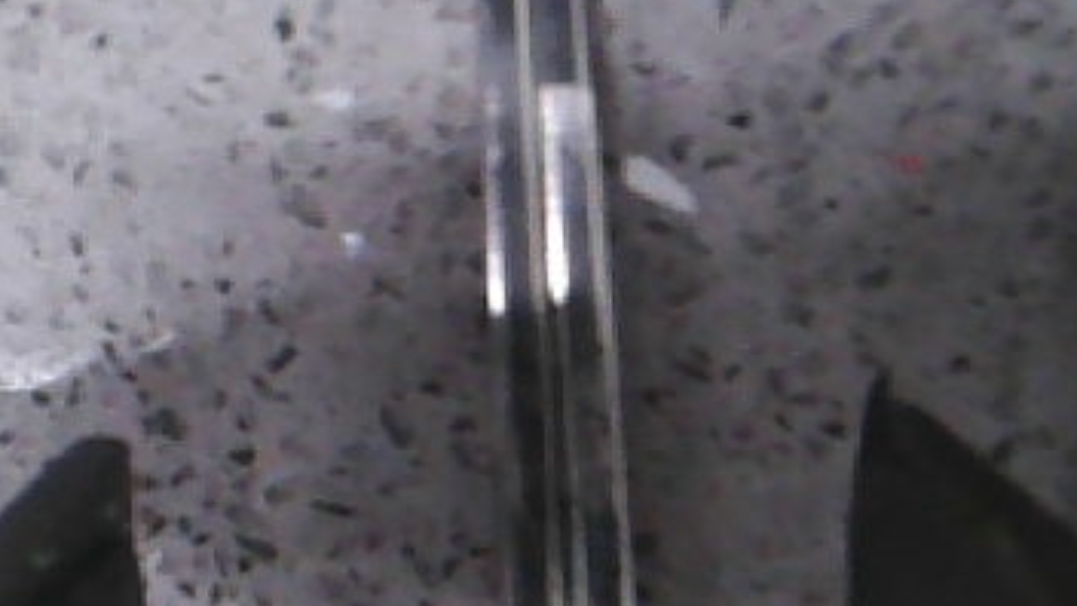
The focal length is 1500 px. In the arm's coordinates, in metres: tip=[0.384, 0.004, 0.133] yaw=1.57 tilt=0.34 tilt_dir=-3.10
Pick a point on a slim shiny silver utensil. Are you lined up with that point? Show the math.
Slim shiny silver utensil: pixel (573, 598)
Spot straight below the gripper: (510, 465)
Error right in the image ≈ 0.005 m
Error up in the image ≈ -0.013 m
Image right, in the arm's axes = (cos(yaw), sin(yaw)) = (cos(1.57), sin(1.57)) = (0.001, 1.000)
Image up, in the arm's axes = (-sin(yaw), cos(yaw)) = (-1.000, 0.001)
Move = error right × image right + error up × image up = 0.005 × (0.001, 1.000) + (-0.013) × (-1.000, 0.001) = (0.013, 0.005) m
Goal = tip + move = (0.384, 0.004) + (0.013, 0.005) = (0.397, 0.009) m
Length of the move = √(0.013² + 0.005²) = 0.014 m
Lined up (within 0.02 m)? 0.014 < 0.02, so yes
